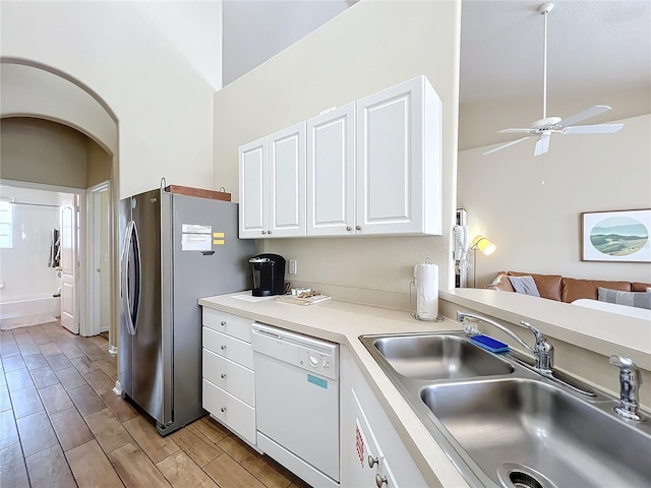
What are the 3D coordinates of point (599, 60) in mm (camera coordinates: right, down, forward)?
(3299, -2210, 3312)

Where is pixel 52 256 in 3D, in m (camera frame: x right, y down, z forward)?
(-5.46, 0.25, 5.50)

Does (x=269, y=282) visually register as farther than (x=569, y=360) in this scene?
Yes

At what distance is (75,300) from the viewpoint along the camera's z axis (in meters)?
3.96

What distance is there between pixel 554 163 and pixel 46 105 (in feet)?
21.7

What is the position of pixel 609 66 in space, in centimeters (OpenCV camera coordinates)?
(351, -219, 340)

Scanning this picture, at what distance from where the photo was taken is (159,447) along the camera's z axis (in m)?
1.78

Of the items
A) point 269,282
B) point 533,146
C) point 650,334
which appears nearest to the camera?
point 650,334

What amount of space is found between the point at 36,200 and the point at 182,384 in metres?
5.99

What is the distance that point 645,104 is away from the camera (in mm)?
3691

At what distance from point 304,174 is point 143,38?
2.26 meters

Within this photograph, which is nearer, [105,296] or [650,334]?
[650,334]

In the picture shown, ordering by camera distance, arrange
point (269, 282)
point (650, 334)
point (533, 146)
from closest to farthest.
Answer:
point (650, 334) → point (269, 282) → point (533, 146)

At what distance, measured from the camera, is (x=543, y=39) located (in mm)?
3084

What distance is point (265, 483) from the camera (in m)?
1.52

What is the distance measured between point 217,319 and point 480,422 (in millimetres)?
1669

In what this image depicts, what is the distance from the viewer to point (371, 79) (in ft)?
6.39

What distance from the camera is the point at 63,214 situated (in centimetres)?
443

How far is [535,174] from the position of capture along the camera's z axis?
4391mm

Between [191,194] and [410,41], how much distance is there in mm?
1890

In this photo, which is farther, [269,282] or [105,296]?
[105,296]

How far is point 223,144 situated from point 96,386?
2.67 meters

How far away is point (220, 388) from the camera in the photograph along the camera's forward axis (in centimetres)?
193
